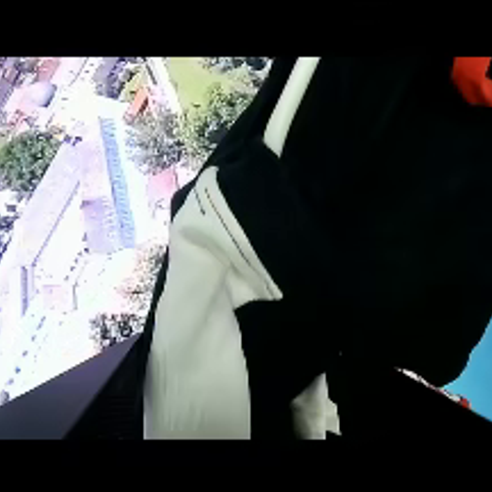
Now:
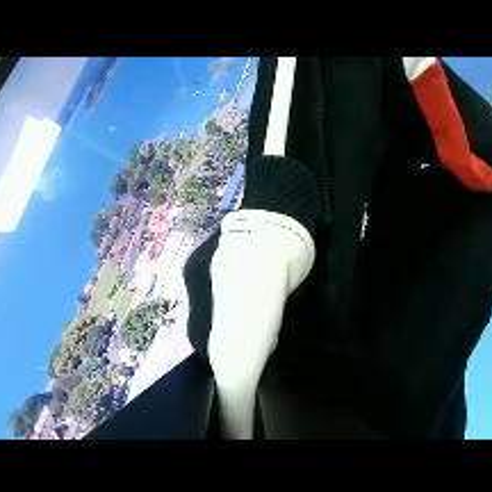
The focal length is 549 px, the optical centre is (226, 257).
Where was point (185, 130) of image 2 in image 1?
out of view
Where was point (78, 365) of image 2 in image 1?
out of view
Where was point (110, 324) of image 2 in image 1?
out of view
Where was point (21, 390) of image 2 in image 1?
out of view
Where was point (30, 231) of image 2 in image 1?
out of view
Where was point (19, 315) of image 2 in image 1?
out of view
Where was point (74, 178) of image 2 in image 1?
out of view
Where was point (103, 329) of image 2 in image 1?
out of view
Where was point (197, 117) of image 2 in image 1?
out of view
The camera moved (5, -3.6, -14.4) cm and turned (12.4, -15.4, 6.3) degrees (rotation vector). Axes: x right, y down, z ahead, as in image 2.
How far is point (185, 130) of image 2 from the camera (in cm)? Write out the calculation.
Match in image 1: out of view, so can't triangulate
Estimated depth ≈ 66.1 cm
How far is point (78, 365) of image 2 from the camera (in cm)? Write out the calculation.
Match in image 1: out of view, so can't triangulate
Estimated depth ≈ 56.8 cm
